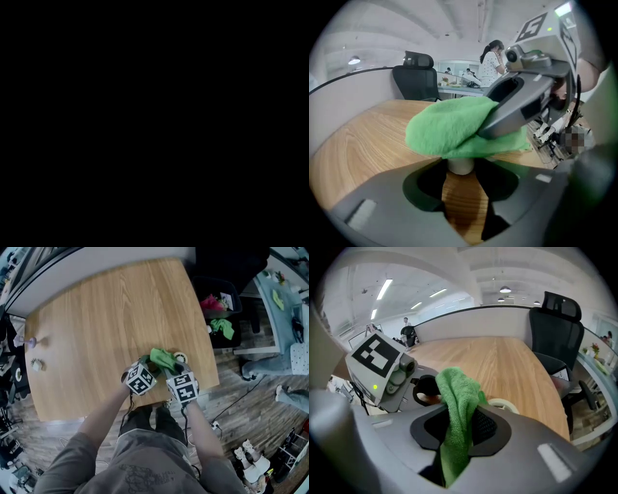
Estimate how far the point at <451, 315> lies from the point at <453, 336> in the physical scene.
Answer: 20.5 centimetres
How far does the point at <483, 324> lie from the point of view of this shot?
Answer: 55.3 centimetres
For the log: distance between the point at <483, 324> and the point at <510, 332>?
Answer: 24.7 centimetres
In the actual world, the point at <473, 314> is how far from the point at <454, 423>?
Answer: 69.6 centimetres
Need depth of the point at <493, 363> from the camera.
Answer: 27.7 centimetres
